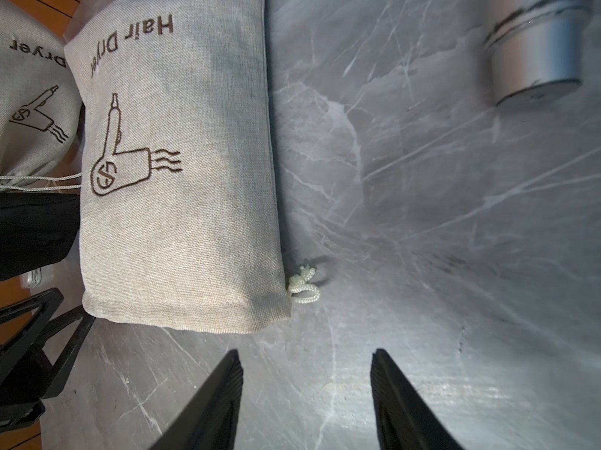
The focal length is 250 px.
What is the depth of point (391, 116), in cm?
14.1
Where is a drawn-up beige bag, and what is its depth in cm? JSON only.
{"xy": [182, 252], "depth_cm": 14.8}
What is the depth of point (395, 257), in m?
0.14
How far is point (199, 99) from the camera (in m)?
0.16
